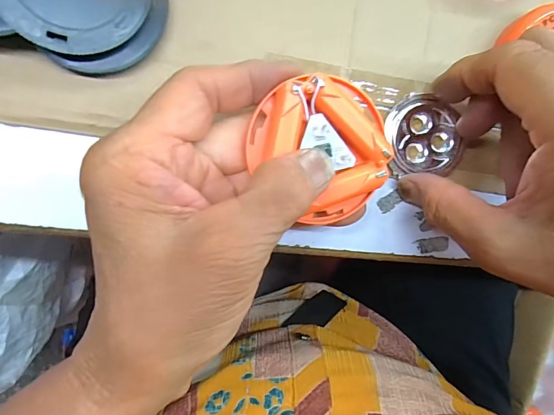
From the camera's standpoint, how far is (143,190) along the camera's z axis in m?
0.132

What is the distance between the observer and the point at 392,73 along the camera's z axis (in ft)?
0.699

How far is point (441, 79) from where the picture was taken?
0.650 feet

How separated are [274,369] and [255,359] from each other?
1.4 cm

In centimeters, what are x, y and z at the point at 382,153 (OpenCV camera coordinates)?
(4.7, -2.4, 17.0)

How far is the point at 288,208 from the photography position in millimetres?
130

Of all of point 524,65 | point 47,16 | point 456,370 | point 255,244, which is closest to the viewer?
point 255,244

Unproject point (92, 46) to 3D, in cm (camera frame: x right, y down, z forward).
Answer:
(-8.4, -7.3, 17.9)

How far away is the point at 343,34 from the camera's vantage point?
0.682 ft

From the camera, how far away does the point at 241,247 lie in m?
0.123

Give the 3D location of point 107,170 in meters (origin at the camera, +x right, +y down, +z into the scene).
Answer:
(-0.056, -0.012, 0.129)

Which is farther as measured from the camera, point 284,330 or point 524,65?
point 284,330

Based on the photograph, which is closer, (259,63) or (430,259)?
(259,63)

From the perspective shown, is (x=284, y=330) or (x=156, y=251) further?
(x=284, y=330)

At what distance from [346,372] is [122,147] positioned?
0.201 metres

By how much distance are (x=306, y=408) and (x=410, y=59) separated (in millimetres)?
210

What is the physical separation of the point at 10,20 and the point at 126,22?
0.150 feet

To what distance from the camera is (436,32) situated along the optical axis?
0.699 feet

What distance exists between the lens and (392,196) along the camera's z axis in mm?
215

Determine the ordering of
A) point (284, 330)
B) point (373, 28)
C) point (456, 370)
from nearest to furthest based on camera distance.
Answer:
point (373, 28), point (284, 330), point (456, 370)

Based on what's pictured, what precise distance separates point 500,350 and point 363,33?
0.327m

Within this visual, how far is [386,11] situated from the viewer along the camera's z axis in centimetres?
21.0

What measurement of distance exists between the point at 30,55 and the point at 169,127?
0.326 ft
